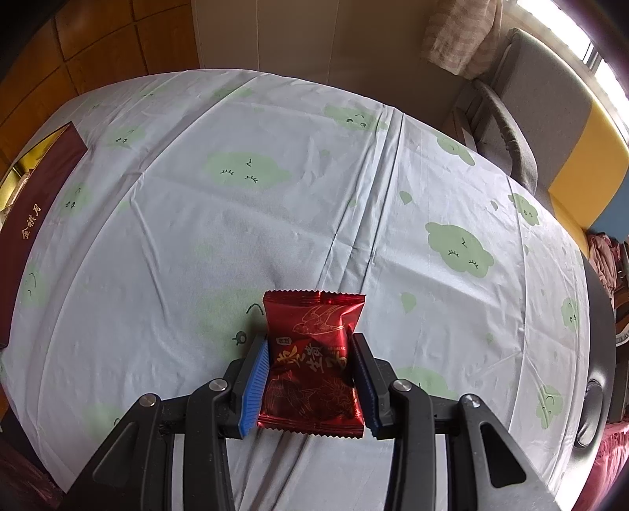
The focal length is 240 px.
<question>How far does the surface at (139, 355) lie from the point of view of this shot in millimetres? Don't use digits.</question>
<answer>One hundred eleven millimetres.</answer>
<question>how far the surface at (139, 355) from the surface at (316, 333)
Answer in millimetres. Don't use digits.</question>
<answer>One hundred six millimetres.</answer>
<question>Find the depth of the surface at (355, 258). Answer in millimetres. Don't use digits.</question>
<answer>One hundred fifty millimetres.</answer>
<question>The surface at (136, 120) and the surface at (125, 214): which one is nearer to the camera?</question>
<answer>The surface at (125, 214).</answer>
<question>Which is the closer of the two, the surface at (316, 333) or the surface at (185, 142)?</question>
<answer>The surface at (316, 333).</answer>
